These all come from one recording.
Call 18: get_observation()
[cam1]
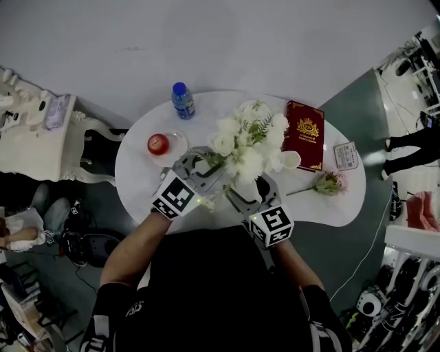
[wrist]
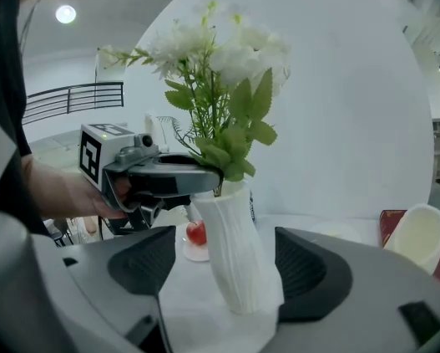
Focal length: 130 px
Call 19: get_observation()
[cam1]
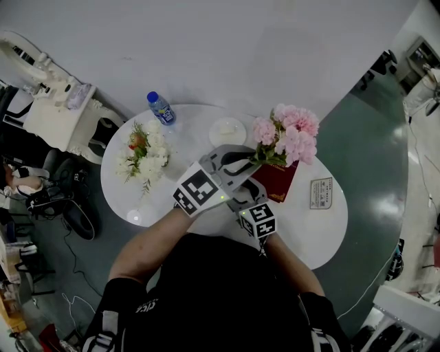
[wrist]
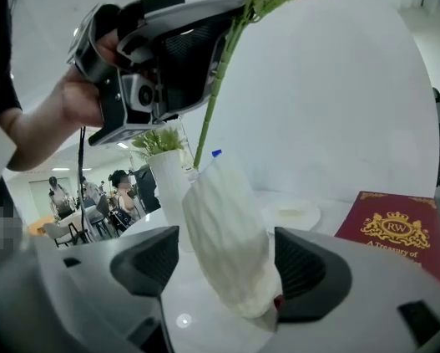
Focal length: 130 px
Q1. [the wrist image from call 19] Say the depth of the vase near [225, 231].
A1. 8.0 centimeters

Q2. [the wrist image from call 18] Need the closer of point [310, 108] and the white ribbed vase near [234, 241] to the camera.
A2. The white ribbed vase near [234, 241]

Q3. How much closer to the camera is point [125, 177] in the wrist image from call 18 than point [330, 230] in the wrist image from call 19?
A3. 7.2 centimeters

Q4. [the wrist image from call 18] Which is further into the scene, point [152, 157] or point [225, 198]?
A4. Point [152, 157]

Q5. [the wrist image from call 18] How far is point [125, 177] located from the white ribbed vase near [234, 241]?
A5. 14.8 centimeters

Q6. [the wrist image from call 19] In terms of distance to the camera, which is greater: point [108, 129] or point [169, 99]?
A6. Point [169, 99]

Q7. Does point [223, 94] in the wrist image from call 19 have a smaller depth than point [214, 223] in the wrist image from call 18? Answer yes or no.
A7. No

